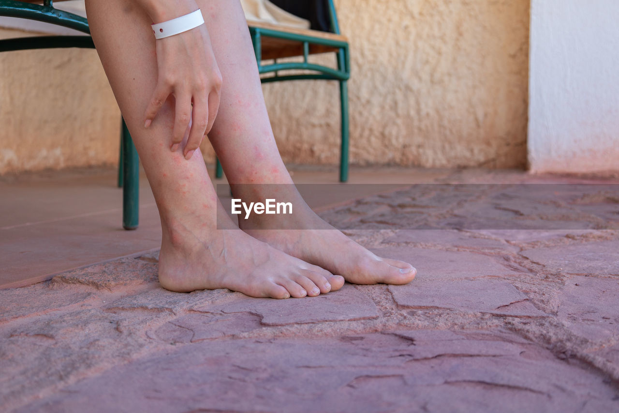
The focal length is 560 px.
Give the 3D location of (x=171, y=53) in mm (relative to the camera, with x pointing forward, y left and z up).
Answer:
(868, 214, 238)

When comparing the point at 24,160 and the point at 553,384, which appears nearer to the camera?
the point at 553,384

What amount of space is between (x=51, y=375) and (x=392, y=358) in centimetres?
38

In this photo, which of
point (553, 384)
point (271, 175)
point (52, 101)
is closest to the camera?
point (553, 384)

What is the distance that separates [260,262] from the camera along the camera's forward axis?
0.98 metres

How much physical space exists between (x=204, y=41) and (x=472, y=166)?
2679 mm

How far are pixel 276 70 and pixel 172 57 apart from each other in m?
1.24

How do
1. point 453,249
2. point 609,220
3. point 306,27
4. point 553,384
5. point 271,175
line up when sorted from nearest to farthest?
1. point 553,384
2. point 271,175
3. point 453,249
4. point 609,220
5. point 306,27

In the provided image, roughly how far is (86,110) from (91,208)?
1.48 metres

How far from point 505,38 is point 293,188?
2505 millimetres

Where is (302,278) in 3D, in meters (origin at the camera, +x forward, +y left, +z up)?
(0.95, 0.01, -0.12)

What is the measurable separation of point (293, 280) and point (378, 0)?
9.41ft

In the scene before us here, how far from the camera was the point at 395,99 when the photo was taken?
135 inches

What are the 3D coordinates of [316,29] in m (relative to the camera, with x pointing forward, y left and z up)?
(2.47, -0.03, 0.79)

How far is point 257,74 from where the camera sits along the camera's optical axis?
3.69ft

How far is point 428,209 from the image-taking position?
1.90 meters

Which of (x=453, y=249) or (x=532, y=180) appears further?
(x=532, y=180)

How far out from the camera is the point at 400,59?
11.2 ft

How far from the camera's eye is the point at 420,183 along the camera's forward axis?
8.82 ft

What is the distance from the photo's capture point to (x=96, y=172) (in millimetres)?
3209

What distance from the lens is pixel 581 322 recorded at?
2.55 feet

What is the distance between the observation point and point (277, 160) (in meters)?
1.07

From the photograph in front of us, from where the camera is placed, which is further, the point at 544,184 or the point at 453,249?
the point at 544,184
